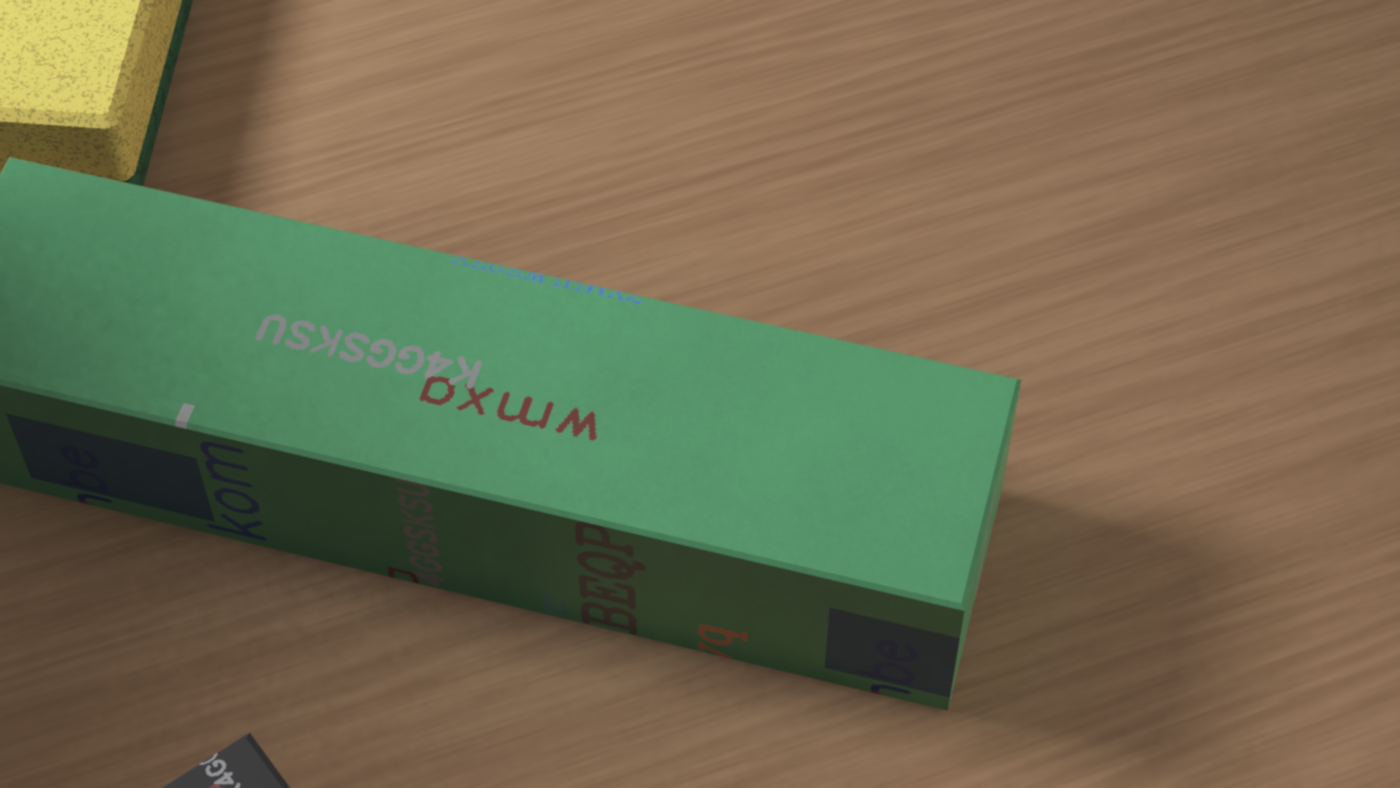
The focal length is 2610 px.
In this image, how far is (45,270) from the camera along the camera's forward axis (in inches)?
18.80

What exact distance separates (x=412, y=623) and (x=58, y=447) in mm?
72

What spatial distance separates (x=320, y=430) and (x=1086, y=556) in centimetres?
14.4

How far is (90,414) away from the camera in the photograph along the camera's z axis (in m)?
0.46

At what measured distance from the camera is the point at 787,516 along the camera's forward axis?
0.45 meters

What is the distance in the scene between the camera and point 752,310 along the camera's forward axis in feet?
1.70

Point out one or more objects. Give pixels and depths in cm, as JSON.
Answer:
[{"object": "box", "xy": [498, 431], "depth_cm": 45.8}]

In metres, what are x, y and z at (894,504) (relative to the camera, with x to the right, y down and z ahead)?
(0.033, 0.019, 0.449)

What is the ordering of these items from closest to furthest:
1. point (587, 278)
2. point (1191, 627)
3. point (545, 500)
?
point (545, 500), point (1191, 627), point (587, 278)

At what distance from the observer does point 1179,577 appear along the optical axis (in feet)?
1.59

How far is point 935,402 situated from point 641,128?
11.5 centimetres

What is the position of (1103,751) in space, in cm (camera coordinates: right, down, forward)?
(7.2, 6.4, 46.5)

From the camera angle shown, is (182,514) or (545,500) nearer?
(545,500)

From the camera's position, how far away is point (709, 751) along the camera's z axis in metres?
0.47

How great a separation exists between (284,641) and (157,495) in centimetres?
3.6

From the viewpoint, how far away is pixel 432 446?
45.6cm

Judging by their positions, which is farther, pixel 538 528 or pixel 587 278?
pixel 587 278

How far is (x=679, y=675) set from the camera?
18.63 inches
